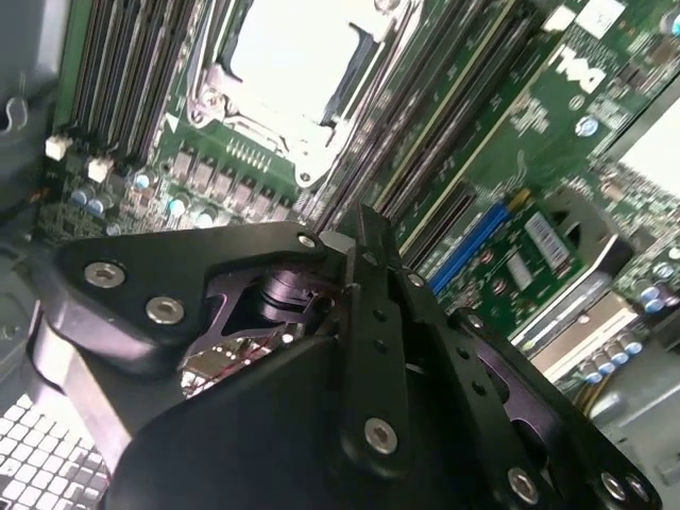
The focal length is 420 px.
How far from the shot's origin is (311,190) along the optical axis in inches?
8.04

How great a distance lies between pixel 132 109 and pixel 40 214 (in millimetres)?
90

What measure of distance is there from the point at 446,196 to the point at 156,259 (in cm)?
14.6

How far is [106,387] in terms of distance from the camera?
0.217 feet

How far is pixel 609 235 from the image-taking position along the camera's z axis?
133 millimetres

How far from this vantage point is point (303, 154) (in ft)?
0.628

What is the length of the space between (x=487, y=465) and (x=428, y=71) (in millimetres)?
150

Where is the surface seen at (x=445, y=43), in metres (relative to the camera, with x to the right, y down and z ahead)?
(0.042, -0.082, 0.164)

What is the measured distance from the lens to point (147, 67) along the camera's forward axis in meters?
0.181

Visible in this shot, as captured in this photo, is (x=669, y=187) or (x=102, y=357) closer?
(x=102, y=357)

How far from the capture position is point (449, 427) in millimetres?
81

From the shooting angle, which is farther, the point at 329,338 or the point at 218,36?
the point at 218,36

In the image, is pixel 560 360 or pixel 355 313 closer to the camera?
pixel 355 313

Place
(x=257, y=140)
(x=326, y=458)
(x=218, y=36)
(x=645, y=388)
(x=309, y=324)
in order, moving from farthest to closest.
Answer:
(x=645, y=388) → (x=257, y=140) → (x=218, y=36) → (x=309, y=324) → (x=326, y=458)

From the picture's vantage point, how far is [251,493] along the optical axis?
0.181 feet

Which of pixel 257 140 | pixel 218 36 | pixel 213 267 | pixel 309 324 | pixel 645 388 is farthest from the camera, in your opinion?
pixel 645 388

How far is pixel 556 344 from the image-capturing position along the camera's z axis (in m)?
0.232

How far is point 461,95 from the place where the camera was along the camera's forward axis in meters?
0.173

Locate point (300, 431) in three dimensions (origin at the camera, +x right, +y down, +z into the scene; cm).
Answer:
(-0.6, 2.9, 6.7)

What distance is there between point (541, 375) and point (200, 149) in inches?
6.68

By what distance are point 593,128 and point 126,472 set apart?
198 mm

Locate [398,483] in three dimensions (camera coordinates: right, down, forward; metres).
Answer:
(0.009, 0.035, 0.063)
